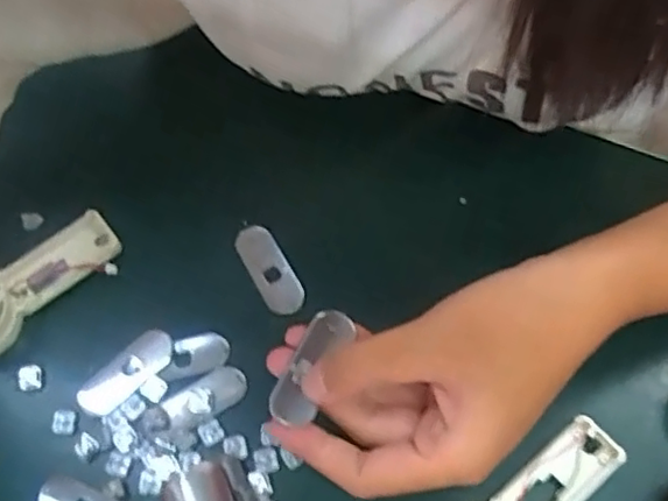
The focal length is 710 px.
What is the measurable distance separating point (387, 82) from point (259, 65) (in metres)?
0.061

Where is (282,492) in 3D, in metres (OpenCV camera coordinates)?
(-0.022, 0.105, 0.297)

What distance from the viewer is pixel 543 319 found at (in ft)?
0.801

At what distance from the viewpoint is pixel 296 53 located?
32.8 cm

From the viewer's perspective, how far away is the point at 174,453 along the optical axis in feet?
1.015

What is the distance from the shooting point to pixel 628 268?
24.9 cm

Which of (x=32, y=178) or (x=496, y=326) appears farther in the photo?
(x=32, y=178)

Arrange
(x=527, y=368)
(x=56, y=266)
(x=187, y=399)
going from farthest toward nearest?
(x=56, y=266) → (x=187, y=399) → (x=527, y=368)

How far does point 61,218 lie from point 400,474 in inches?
9.00

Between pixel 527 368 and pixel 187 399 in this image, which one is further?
pixel 187 399

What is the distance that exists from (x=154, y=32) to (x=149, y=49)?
1.1 cm

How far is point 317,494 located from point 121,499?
8.5cm

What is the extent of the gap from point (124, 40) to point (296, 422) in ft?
0.729

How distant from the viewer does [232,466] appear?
303 millimetres

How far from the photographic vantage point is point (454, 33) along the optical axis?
11.80 inches

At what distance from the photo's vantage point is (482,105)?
351 mm

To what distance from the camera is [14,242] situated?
14.60 inches

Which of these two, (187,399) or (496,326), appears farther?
(187,399)

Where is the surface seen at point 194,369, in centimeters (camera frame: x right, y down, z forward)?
(-6.5, 5.7, 32.9)

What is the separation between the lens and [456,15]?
0.957 ft

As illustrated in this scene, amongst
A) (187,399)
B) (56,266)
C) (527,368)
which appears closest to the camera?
(527,368)

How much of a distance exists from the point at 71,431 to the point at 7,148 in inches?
5.76

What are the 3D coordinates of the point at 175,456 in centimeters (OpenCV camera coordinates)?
(-7.0, 9.2, 30.9)
